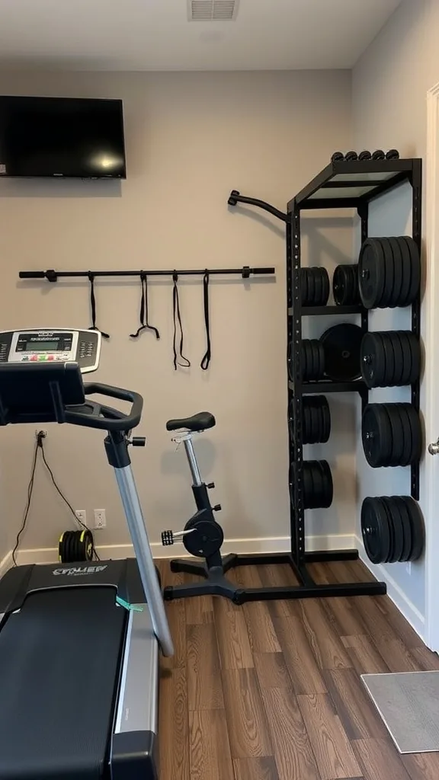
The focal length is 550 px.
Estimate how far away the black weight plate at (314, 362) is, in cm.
298.4
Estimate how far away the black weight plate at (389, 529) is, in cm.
248.6
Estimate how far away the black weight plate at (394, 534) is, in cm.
248.4
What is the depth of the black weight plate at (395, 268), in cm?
234.6
